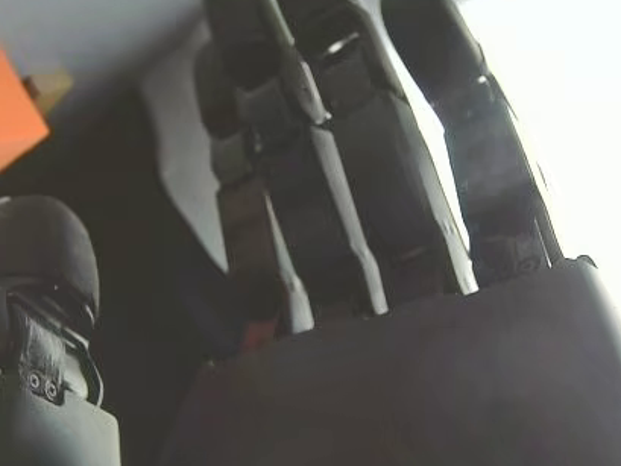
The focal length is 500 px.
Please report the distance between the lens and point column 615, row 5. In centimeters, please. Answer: I'd estimate 29.3cm.
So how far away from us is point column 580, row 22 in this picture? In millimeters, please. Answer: Its depth is about 305mm.
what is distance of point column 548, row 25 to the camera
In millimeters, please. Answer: It's 313mm away.
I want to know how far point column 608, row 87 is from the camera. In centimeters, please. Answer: 31.2cm.
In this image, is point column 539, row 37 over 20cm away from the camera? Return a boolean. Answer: True
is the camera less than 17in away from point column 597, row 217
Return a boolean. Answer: True
